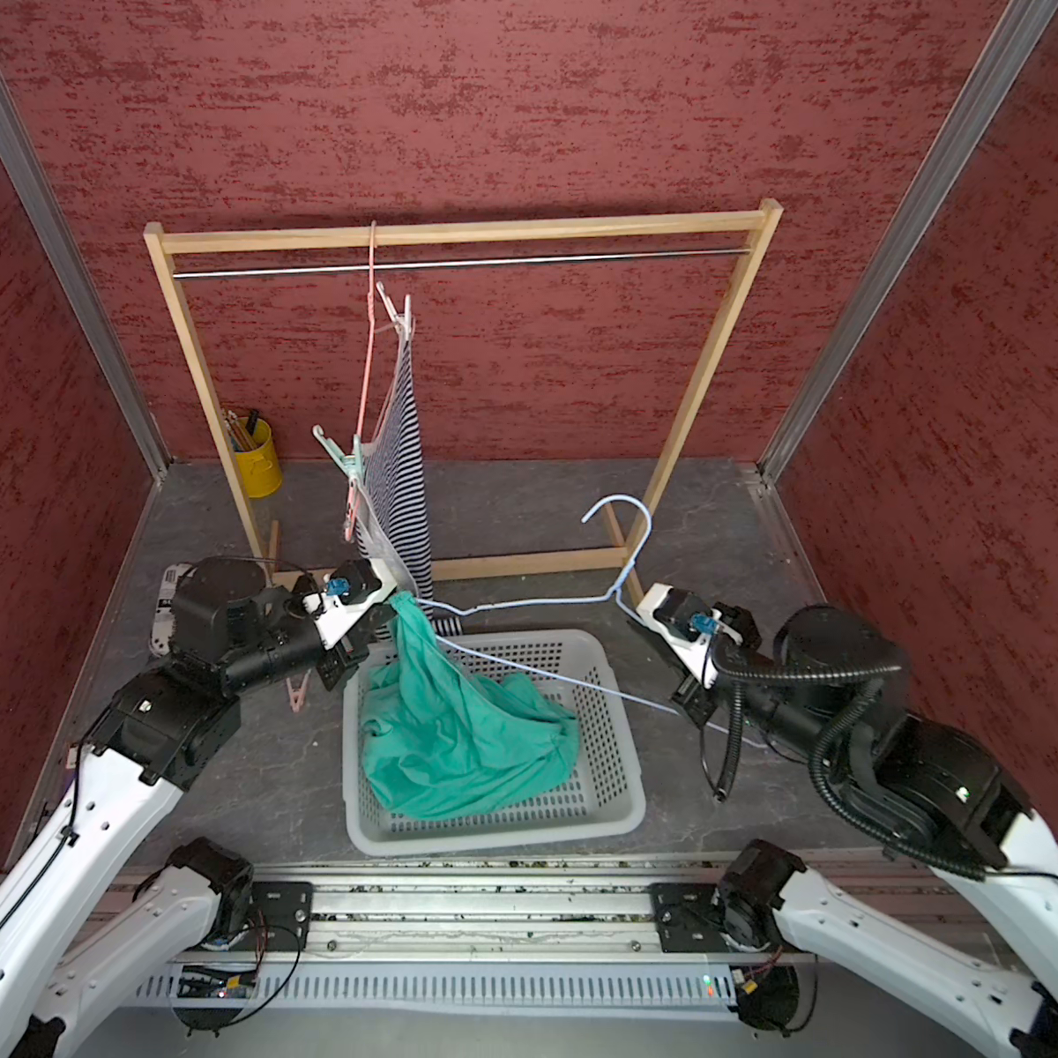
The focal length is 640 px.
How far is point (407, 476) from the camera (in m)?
0.905
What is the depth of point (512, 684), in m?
0.891
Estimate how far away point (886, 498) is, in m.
0.960
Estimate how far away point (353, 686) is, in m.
0.837
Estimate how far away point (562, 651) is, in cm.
89.8
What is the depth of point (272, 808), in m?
0.837
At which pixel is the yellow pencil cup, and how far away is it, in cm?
(261, 477), 112.3 cm
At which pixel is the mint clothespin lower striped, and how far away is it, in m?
(353, 465), 0.607 m
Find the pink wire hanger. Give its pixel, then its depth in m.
(350, 513), 0.595 m
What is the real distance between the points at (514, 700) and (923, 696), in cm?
56.9
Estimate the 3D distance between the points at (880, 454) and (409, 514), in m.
0.724
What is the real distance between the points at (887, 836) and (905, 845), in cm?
1.0
